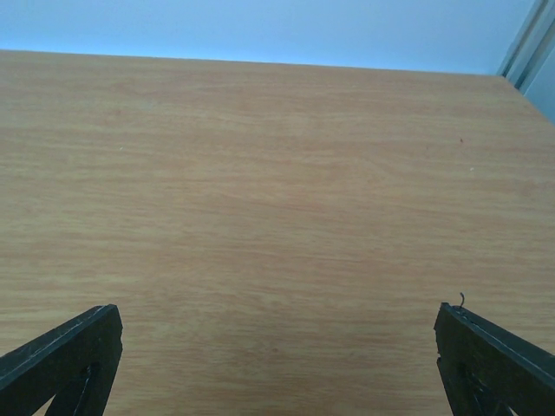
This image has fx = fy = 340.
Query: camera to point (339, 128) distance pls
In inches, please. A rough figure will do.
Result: 12 inches
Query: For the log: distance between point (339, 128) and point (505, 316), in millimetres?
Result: 188 millimetres
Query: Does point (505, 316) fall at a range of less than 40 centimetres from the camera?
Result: Yes
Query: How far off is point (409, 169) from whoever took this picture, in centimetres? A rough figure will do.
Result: 26 centimetres
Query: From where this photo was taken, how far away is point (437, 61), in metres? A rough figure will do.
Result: 0.42 metres
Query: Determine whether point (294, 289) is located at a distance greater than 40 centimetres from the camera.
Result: No
